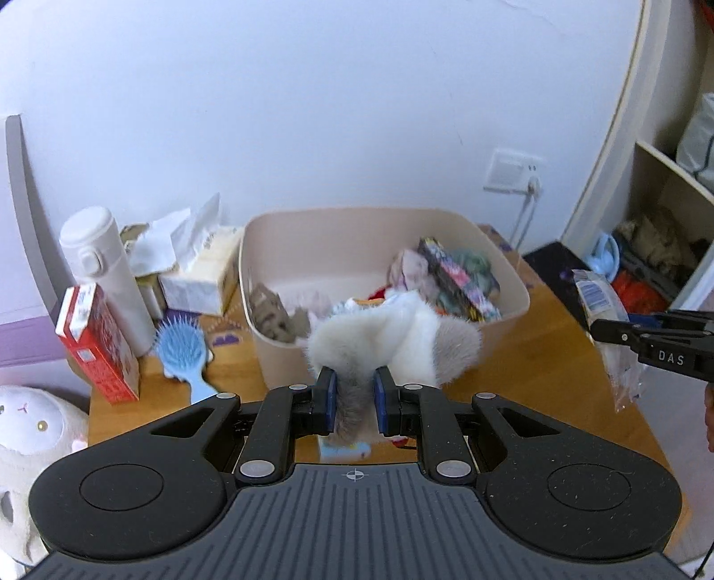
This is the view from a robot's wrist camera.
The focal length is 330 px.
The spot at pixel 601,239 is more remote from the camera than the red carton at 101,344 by 57.8 cm.
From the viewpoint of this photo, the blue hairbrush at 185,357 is 33.9 cm away.
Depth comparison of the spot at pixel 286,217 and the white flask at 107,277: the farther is the spot at pixel 286,217.
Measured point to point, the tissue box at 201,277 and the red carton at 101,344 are 15.4 cm apart.
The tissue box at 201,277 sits 36.8 cm from the camera.
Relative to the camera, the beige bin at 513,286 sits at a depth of 35.7 cm.
